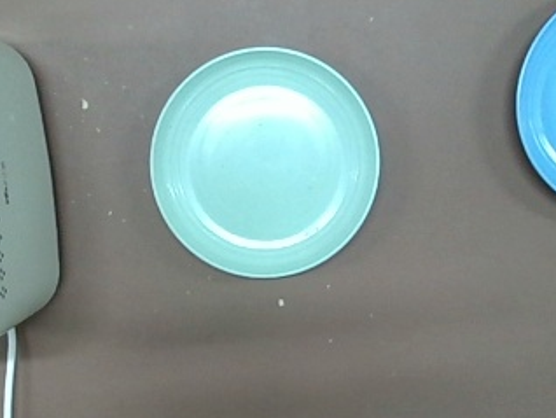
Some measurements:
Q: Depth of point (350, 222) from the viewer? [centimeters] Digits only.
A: 60.0
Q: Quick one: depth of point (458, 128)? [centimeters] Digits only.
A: 61.2
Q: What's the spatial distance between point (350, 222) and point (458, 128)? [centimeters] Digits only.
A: 12.7
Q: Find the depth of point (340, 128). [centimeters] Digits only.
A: 60.0
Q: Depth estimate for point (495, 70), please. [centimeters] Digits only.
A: 60.7
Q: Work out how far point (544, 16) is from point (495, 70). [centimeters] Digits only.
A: 5.9
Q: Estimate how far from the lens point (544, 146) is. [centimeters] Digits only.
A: 60.1
